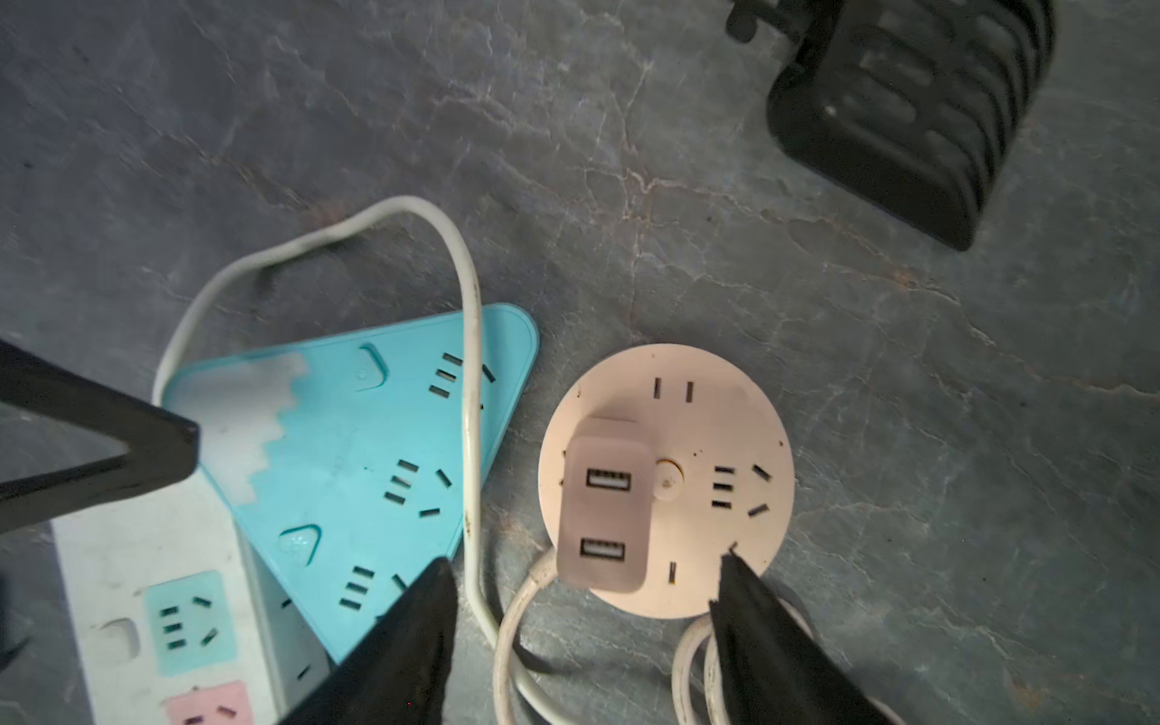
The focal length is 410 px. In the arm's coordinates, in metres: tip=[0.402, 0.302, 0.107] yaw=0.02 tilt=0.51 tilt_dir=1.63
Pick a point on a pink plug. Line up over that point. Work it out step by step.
Pink plug: at (603, 508)
Spot straight below the gripper: (582, 553)
Gap right in the picture: about 0.005 m
Gap up in the picture: about 0.012 m
Picture right, in the arm's axes = (cos(yaw), sin(yaw)) = (cos(0.02), sin(0.02)) = (1.000, 0.020)
Picture up, in the arm's axes = (-sin(yaw), cos(yaw)) = (-0.020, 1.000)
Move = gap right * picture right + gap up * picture up = 0.005 * (1.000, 0.020) + 0.012 * (-0.020, 1.000) = (0.005, 0.012) m
New position = tip + move = (0.402, 0.302) + (0.005, 0.012) = (0.407, 0.314) m
Length of the move = sqrt(0.005^2 + 0.012^2) = 0.013 m
Lined up to begin with (within 0.02 m)? 0.013 < 0.02, so yes
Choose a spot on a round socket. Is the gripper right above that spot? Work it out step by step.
Round socket: at (708, 414)
Spot straight below the gripper: (582, 553)
Gap right in the picture: about 0.049 m
Gap up in the picture: about 0.033 m
Picture right, in the arm's axes = (cos(yaw), sin(yaw)) = (cos(0.02), sin(0.02)) = (1.000, 0.020)
Picture up, in the arm's axes = (-sin(yaw), cos(yaw)) = (-0.020, 1.000)
Move = gap right * picture right + gap up * picture up = 0.049 * (1.000, 0.020) + 0.033 * (-0.020, 1.000) = (0.048, 0.034) m
New position = tip + move = (0.402, 0.302) + (0.048, 0.034) = (0.450, 0.336) m
Length of the move = sqrt(0.048^2 + 0.034^2) = 0.059 m
Lined up (within 0.02 m)? 0.059 >= 0.02, so no
